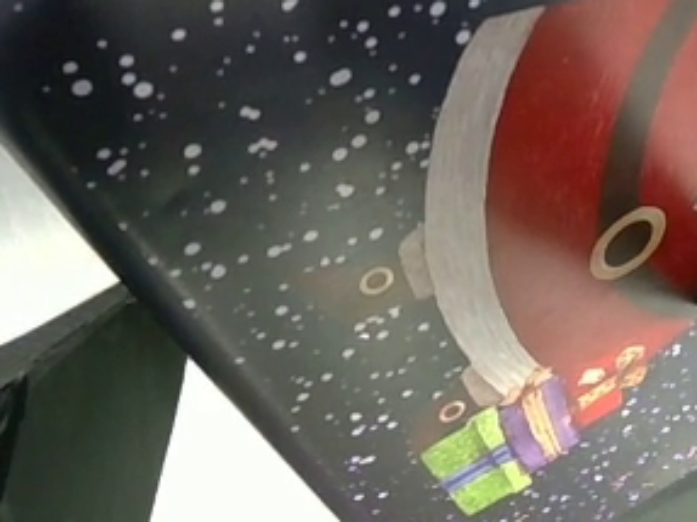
Query: Which of the two, the surface at x=622, y=462 or the Santa lid at x=632, y=32, is further from the camera?
Result: surface at x=622, y=462
Query: Distance of the surface at x=683, y=268 from the lens? Answer in inches.
Result: 5.3
Query: Is the surface at x=518, y=302 or is the surface at x=338, y=3 the farther one from the camera?
Result: surface at x=518, y=302
